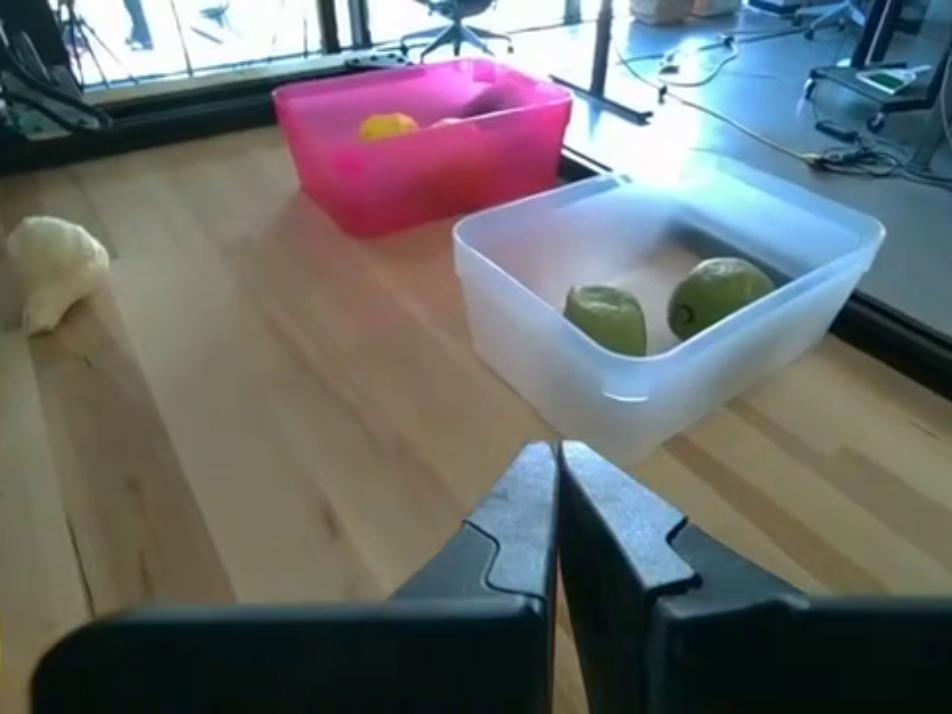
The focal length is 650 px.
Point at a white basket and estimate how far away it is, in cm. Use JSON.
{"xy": [532, 338], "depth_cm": 27.0}
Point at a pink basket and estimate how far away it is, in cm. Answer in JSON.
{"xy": [356, 167], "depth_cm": 38.4}
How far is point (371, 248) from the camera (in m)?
0.411
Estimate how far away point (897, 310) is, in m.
0.339
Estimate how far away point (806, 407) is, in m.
0.309
